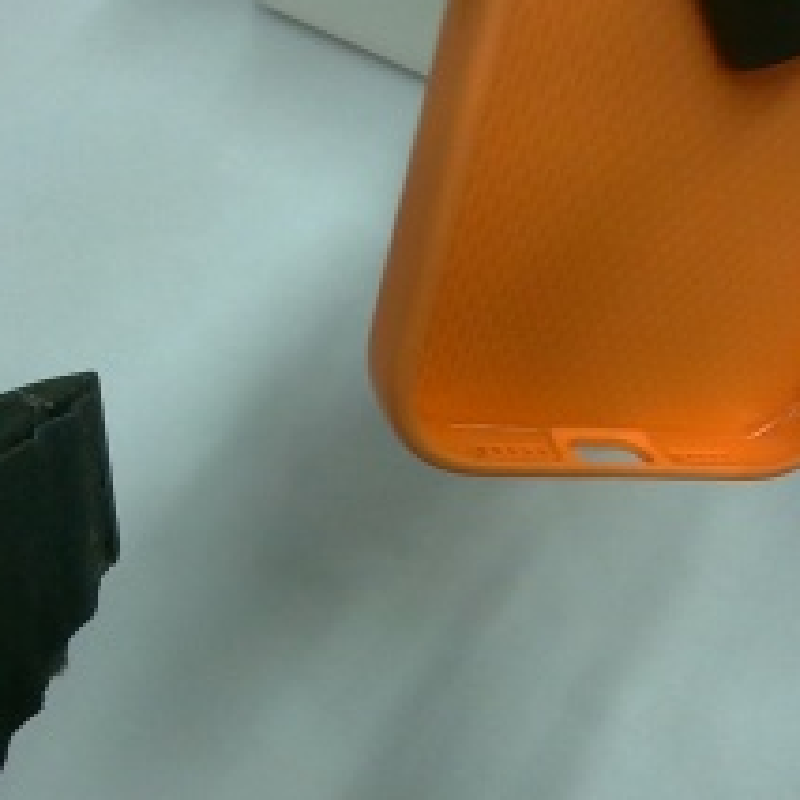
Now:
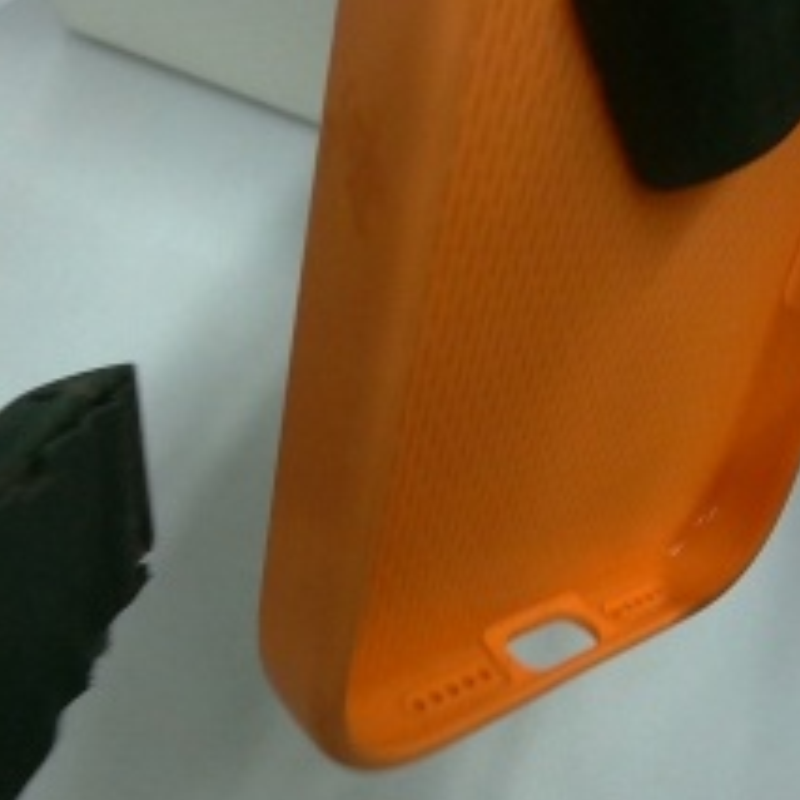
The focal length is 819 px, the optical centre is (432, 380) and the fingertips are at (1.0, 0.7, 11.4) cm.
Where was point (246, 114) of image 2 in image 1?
[411, 87]
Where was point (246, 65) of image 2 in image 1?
[423, 43]
